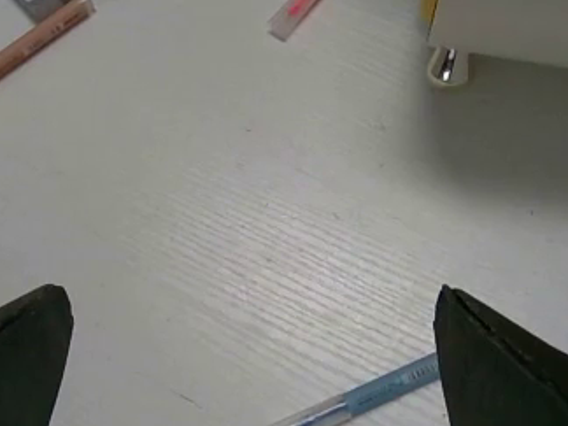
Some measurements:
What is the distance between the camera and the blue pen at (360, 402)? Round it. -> Maybe 32 cm.
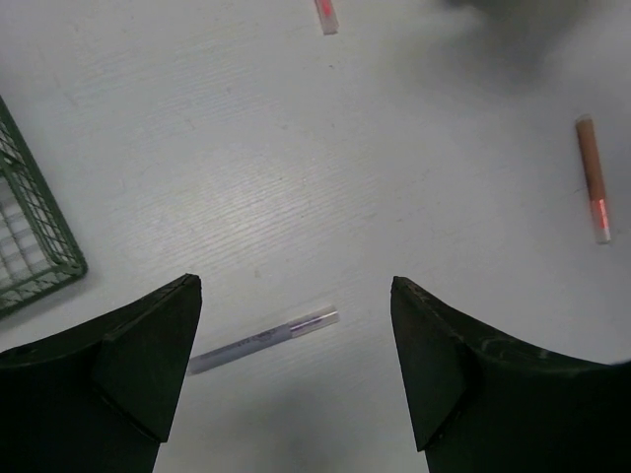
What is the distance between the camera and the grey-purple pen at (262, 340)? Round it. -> Maybe 29 cm.
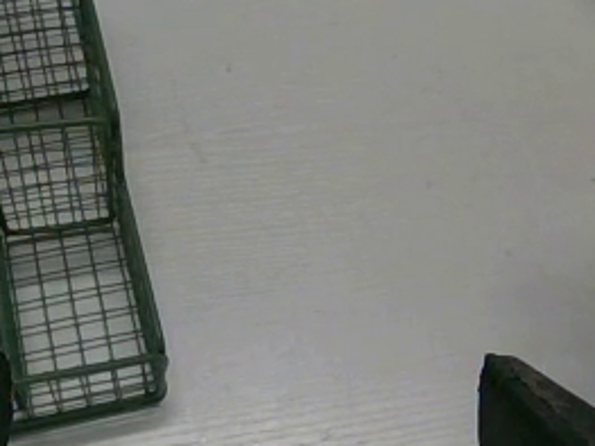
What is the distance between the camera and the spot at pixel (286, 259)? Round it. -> Maybe 43 cm.
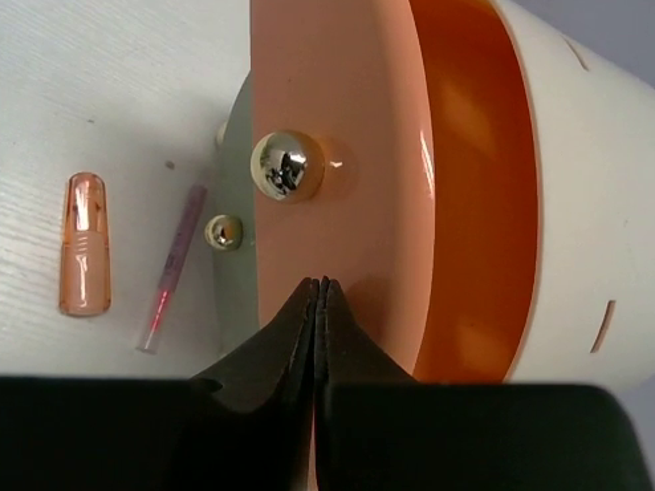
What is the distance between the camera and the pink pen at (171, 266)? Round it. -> Maybe 35 cm.
